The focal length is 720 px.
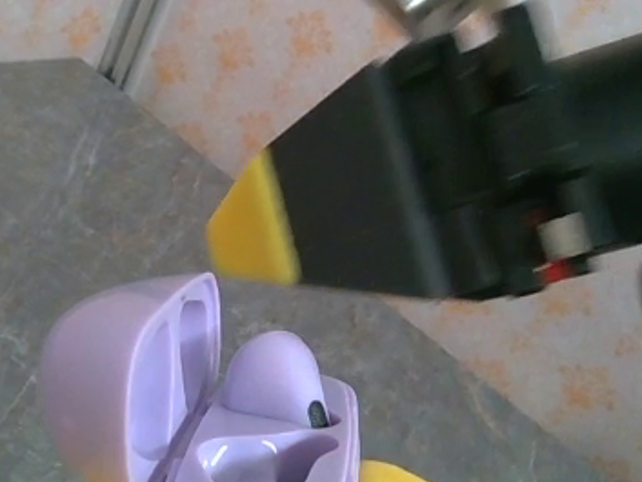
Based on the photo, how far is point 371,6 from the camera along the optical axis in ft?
2.344

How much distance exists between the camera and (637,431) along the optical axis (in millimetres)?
697

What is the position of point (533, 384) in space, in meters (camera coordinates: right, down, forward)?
(0.208, 0.142, 0.729)

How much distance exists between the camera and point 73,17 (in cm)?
76.4

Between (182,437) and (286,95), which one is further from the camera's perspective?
(286,95)

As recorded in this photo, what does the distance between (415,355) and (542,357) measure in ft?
0.453

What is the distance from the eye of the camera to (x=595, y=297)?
684 mm

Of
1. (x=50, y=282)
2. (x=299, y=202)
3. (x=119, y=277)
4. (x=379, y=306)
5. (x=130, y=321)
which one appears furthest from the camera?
(x=379, y=306)

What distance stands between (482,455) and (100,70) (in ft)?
1.985

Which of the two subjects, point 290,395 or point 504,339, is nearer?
point 290,395

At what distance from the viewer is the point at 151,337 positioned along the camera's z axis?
0.247ft

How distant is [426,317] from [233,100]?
32.1cm

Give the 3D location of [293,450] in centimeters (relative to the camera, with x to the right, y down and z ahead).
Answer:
(-0.3, 2.5, 8.5)

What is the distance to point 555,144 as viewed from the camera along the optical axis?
0.164 meters

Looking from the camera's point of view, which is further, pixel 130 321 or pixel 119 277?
pixel 119 277

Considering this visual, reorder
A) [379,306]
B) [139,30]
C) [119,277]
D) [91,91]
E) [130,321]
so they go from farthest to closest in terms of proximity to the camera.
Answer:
[139,30], [91,91], [379,306], [119,277], [130,321]

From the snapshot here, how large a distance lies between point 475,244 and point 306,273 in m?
0.041

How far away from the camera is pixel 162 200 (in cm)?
66.0

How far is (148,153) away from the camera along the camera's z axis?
715 mm

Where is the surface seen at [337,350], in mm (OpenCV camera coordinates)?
(13, 93, 614)

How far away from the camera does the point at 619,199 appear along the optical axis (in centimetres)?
18.5

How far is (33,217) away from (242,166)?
1.048 feet
